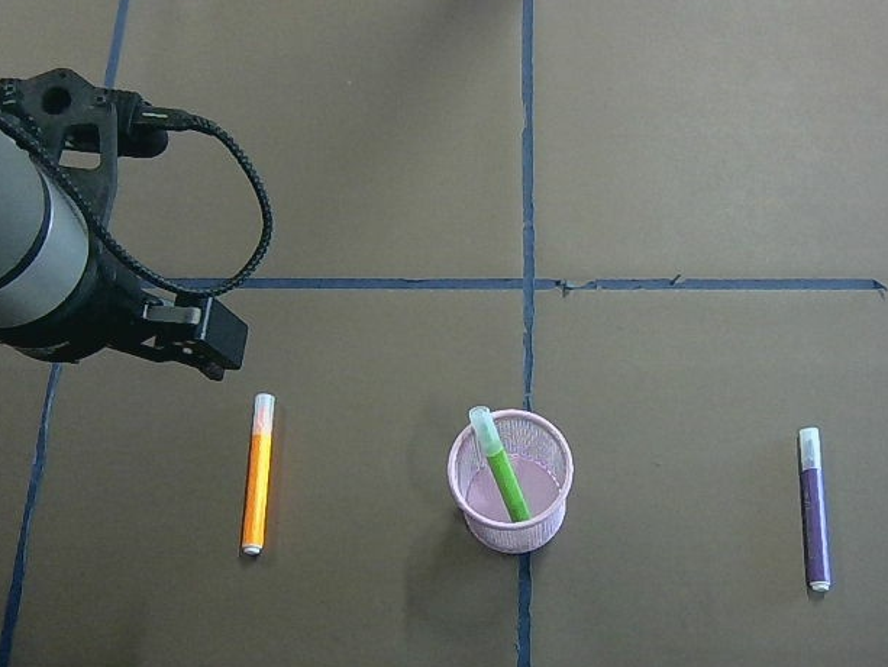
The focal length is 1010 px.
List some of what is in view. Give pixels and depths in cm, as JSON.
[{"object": "orange highlighter pen", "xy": [254, 531], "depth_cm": 80.9}, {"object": "purple highlighter pen", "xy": [810, 447], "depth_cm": 83.9}]
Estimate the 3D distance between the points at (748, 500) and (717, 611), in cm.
9.5
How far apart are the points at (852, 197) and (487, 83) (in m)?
0.361
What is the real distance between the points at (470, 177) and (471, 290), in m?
0.117
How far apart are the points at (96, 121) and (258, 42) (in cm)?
53.5
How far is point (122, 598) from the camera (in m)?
0.796
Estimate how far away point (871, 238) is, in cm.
91.9
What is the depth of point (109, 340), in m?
0.523
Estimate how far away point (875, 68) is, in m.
0.983
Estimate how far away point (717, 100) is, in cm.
97.1
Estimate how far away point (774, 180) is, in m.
0.939
